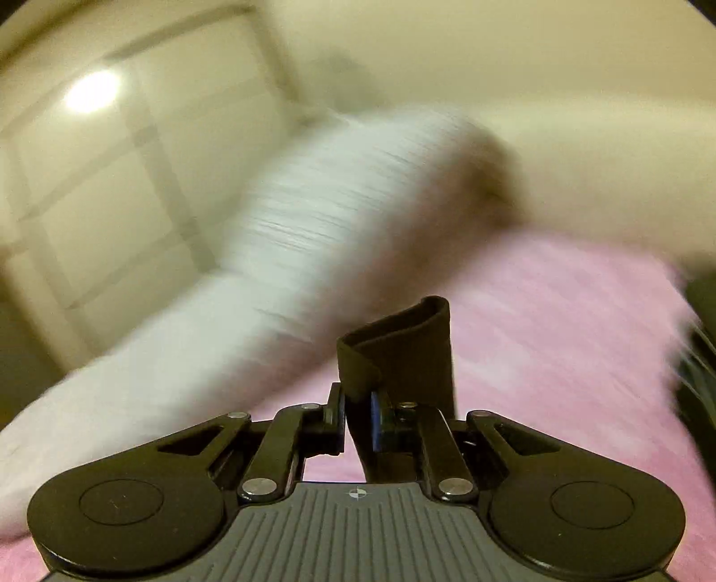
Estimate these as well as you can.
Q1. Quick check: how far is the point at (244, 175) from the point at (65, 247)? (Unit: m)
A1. 1.094 metres

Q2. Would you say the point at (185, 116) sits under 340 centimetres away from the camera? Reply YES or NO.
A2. YES

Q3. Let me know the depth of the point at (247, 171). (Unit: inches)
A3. 63.0 inches

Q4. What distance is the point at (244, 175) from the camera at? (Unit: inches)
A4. 63.0 inches

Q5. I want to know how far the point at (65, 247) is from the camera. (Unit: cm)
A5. 129.8 centimetres

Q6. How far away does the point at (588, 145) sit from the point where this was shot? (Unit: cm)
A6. 46.1 centimetres

